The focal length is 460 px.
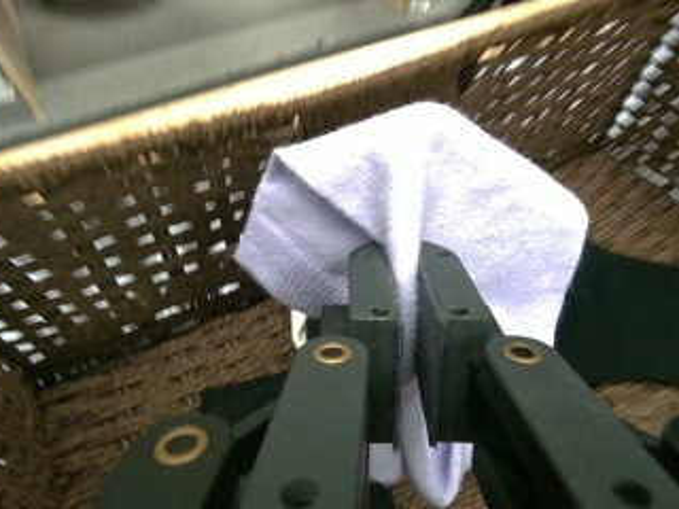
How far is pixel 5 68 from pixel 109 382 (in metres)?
1.309

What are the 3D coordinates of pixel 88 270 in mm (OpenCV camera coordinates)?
(-101, 6, 187)

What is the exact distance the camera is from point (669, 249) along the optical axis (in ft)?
0.883

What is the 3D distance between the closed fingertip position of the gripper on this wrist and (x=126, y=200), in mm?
113

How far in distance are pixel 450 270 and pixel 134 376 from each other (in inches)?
7.35

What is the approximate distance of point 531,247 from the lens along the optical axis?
10.7 cm

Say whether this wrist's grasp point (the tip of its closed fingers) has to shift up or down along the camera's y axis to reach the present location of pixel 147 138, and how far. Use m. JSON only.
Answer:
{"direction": "up", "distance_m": 0.048}

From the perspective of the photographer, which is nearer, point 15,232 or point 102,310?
point 15,232

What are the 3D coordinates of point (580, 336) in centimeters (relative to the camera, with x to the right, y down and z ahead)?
(11.5, 3.9, 21.6)

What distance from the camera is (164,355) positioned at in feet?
0.752

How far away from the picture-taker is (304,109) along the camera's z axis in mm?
180

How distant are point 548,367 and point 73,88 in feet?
5.248

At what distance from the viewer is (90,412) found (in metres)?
0.213

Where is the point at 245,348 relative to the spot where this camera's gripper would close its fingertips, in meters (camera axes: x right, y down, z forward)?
(-0.059, 0.040, 0.118)

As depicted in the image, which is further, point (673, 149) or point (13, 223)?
point (673, 149)

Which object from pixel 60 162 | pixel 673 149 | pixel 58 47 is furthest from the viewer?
pixel 58 47

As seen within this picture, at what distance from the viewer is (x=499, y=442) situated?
66 millimetres

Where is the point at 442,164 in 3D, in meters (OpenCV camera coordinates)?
(0.023, -0.020, 0.103)

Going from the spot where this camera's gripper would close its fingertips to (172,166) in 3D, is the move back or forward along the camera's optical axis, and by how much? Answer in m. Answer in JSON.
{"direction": "forward", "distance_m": 0.058}

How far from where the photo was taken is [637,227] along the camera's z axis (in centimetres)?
27.8

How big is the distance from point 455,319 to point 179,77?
4.921ft

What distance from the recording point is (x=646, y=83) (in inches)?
10.90

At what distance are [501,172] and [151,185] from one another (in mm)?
127

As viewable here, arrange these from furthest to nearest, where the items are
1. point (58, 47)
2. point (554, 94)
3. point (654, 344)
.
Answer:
point (58, 47), point (554, 94), point (654, 344)

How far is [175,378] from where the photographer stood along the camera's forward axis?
223 mm

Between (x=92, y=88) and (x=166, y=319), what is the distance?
1388 millimetres
